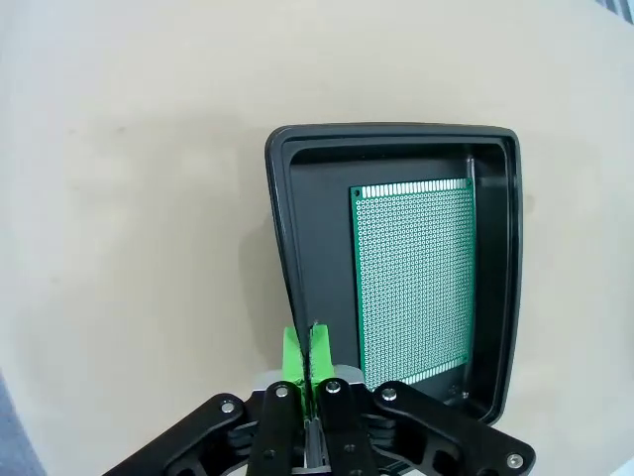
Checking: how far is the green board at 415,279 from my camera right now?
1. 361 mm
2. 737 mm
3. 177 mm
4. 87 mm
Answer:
3
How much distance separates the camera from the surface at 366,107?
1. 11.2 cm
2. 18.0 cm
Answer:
2
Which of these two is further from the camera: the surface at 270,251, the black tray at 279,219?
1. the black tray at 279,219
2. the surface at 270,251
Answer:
2
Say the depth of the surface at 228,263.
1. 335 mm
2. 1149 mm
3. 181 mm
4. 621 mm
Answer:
3
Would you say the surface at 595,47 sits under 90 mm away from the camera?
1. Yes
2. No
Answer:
2
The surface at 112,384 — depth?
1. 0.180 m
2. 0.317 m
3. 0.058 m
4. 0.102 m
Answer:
1
